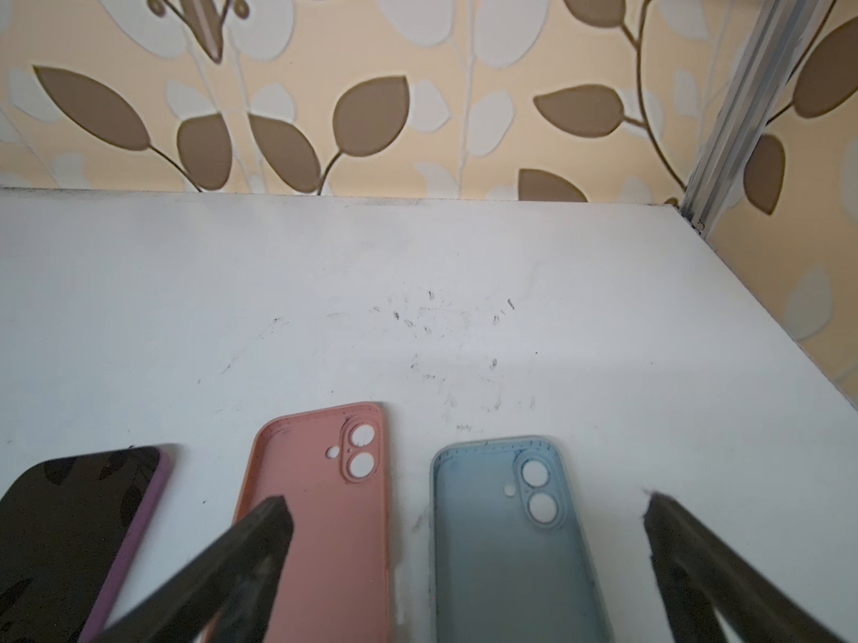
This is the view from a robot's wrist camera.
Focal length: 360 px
- Must the jaws be moved left so they line up with the phone at pixel (51, 529)? Reply YES or NO.
= YES
- is the soft purple case at pixel (137, 529) on the gripper's right side
Reply YES or NO.
= NO
- quick check: the pink case at pixel (324, 529) left or right of the tool tip
= left
